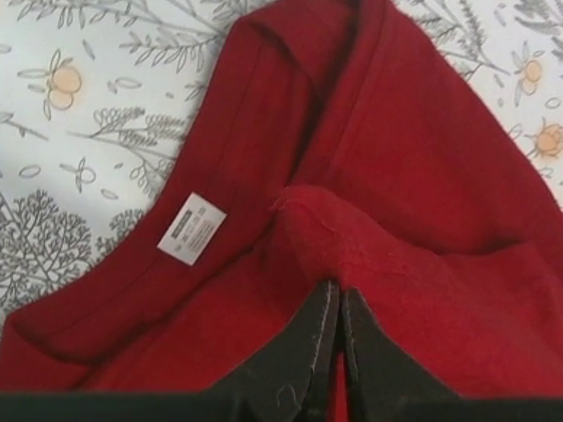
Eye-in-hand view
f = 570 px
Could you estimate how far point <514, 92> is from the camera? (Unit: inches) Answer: 11.2 in
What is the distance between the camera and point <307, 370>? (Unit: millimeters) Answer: 88 mm
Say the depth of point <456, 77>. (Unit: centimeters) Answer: 25.7 cm
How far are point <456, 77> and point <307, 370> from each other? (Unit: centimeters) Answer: 20.5 cm
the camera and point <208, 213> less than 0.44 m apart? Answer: yes
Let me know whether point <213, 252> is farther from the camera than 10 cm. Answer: yes
